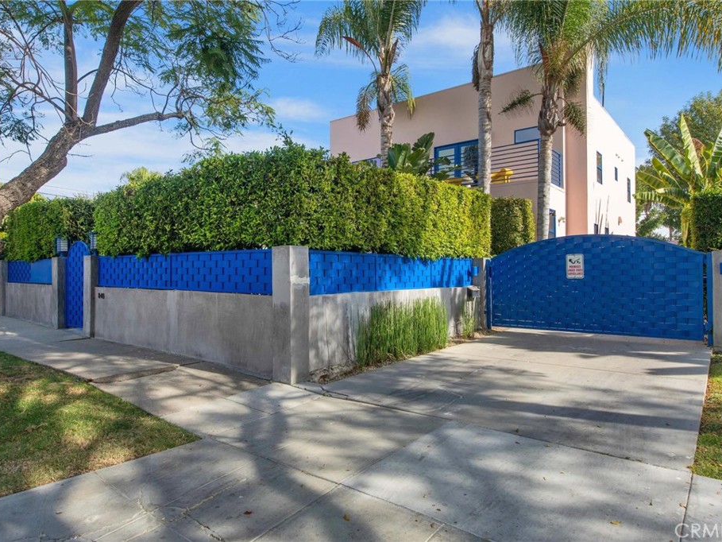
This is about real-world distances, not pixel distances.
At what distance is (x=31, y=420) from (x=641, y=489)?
5550mm

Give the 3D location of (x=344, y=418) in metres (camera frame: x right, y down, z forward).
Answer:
(-0.18, 1.57, 5.12)

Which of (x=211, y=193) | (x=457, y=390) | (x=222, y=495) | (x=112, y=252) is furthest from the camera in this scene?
(x=112, y=252)

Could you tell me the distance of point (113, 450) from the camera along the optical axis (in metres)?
4.20

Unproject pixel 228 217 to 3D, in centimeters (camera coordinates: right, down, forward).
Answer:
(-204, -83, 738)

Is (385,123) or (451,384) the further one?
(385,123)

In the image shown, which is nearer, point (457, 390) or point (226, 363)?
point (457, 390)

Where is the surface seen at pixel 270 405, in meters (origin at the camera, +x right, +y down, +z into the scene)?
(-1.06, 1.58, 5.62)

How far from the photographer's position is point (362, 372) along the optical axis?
7.27 meters

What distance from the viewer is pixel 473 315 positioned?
10957 mm

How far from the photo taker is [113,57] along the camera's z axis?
7602 mm

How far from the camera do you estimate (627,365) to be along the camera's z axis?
734 cm

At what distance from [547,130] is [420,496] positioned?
43.8 feet

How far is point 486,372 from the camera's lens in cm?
708

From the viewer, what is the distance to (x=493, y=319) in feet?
37.8

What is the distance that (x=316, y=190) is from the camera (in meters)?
6.98

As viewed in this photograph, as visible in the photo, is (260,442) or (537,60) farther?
(537,60)

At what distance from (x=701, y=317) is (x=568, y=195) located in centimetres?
1006

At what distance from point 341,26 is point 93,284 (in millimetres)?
10583

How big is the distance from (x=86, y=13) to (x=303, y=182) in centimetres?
530

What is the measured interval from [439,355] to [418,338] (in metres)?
0.47

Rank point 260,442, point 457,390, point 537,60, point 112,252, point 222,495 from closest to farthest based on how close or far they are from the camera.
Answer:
point 222,495 < point 260,442 < point 457,390 < point 112,252 < point 537,60

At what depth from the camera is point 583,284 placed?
10177mm
